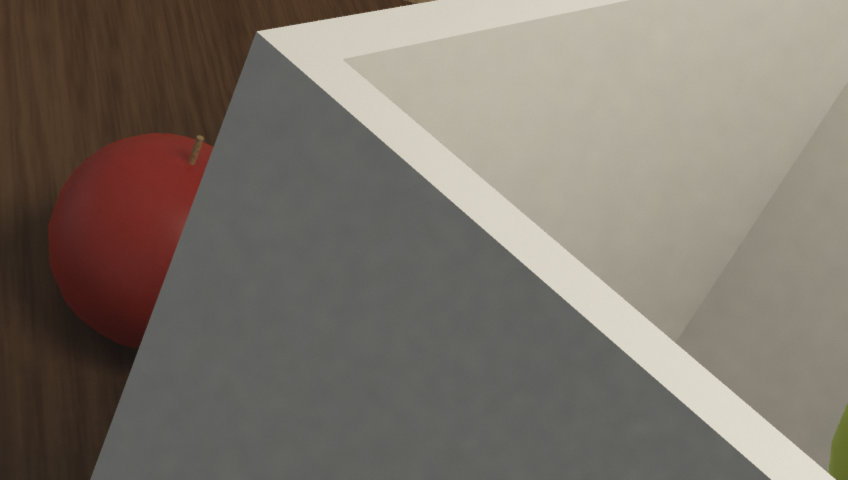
Measure the spot at pixel (351, 108) to the spot at pixel (302, 130), straight line. Report lengths in cm.
1.0

distance the spot at pixel (521, 424) and the spot at pixel (791, 377)
Report lengths in cm.
32.0

What depth does the camera see the spot at pixel (791, 377) at, in cm?
50.4

Is the spot at pixel (711, 249) out past 20 centimeters from the camera? Return a boolean.
true

What's the distance to the spot at pixel (490, 311) from the camera position, in cm?
20.6

How much larger is the depth of the spot at pixel (650, 313) than that of the spot at pixel (351, 108), in cm?
26.0

Could you tell me how far apart the spot at pixel (650, 313) and the spot at pixel (711, 249) really are, in cm?
3.1

distance camera the spot at pixel (521, 424)
Report lengths in cm.
20.7

